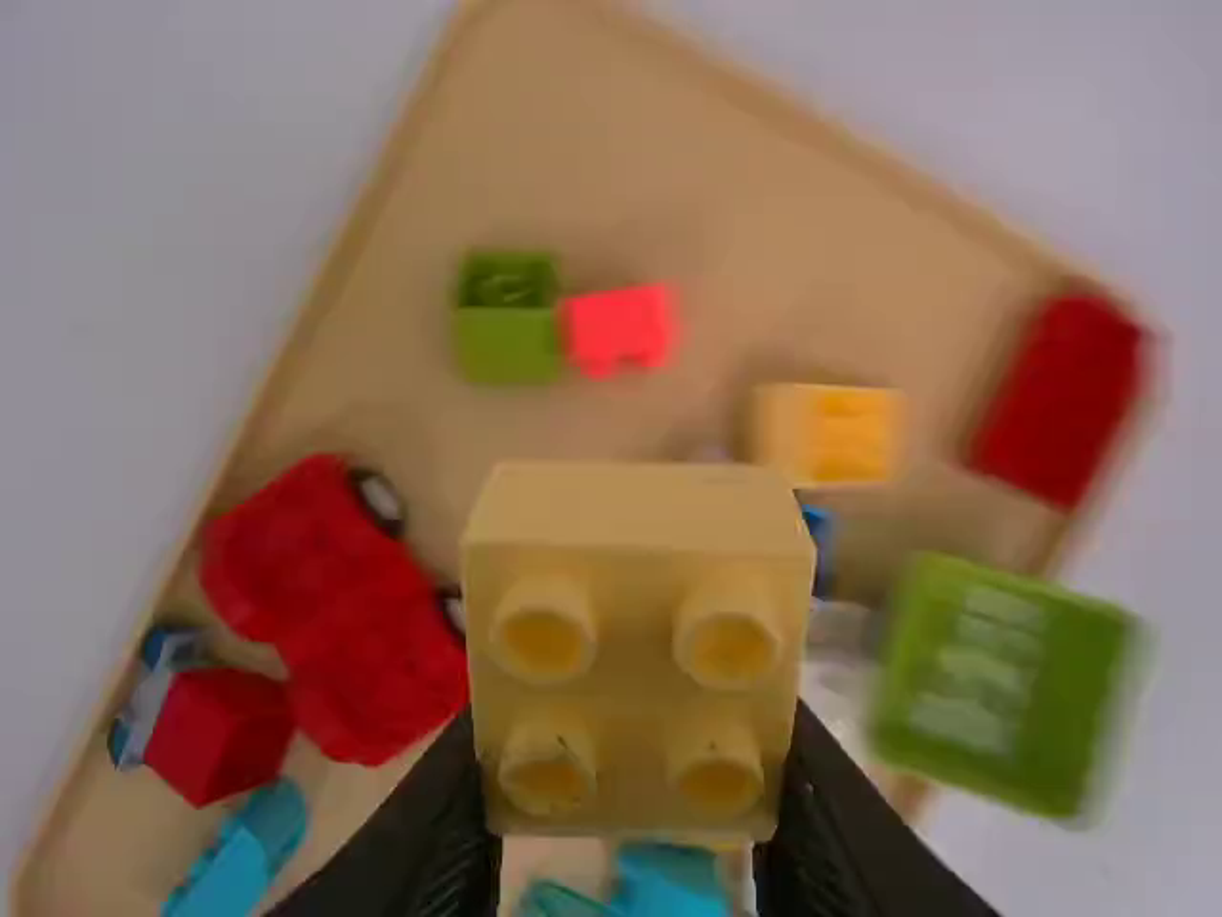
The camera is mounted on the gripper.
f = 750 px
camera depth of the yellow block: 6.7 cm.
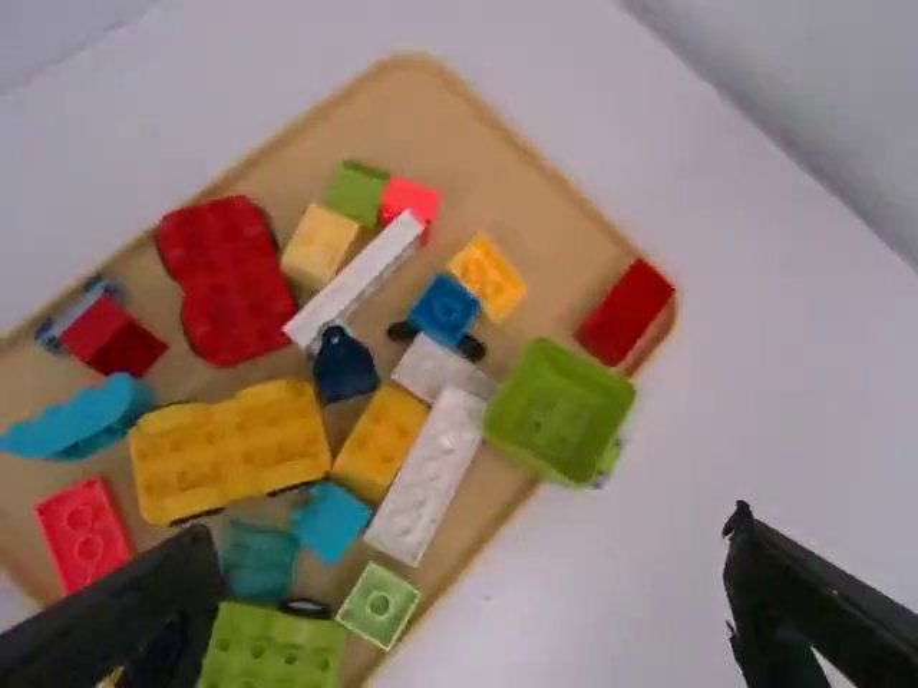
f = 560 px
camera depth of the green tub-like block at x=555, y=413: 31.7 cm.
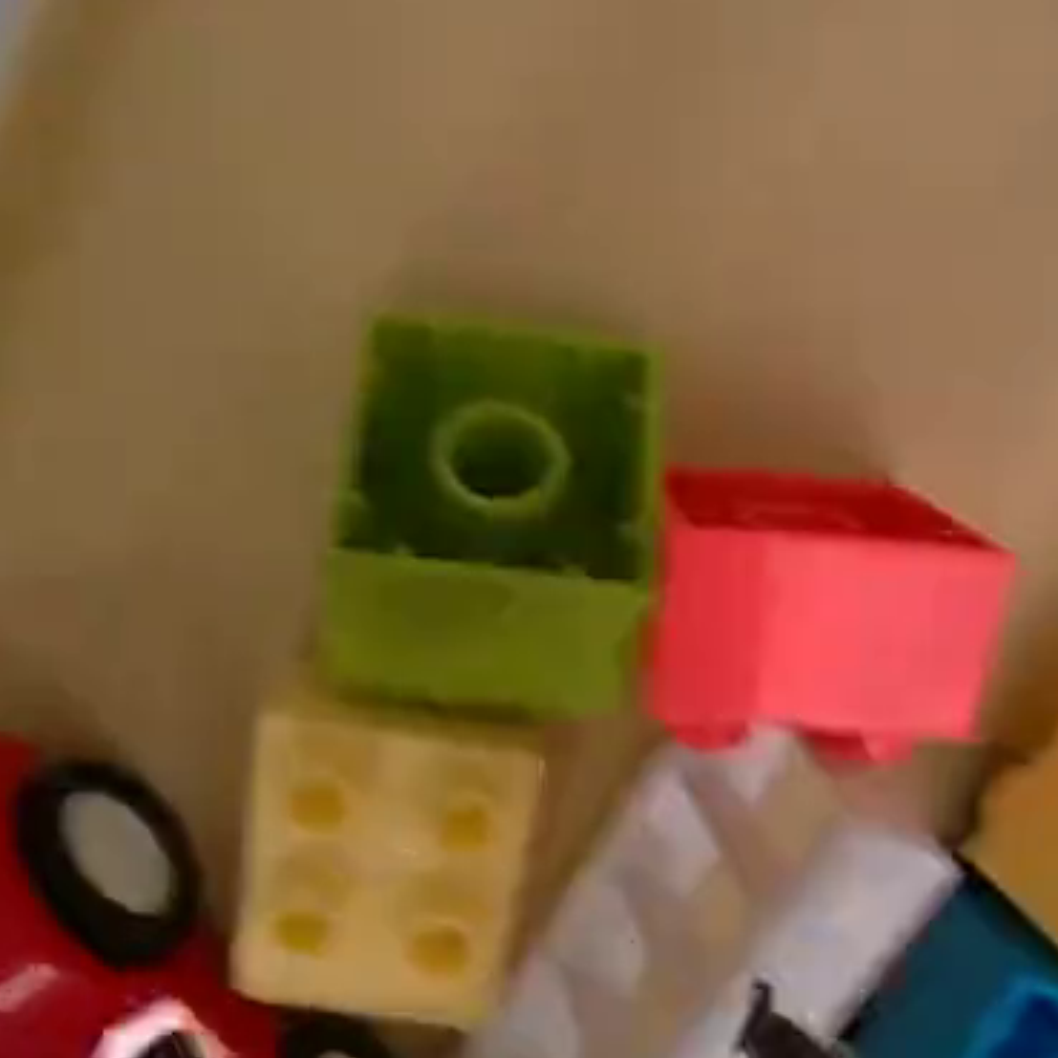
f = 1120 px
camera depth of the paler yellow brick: 13.0 cm.
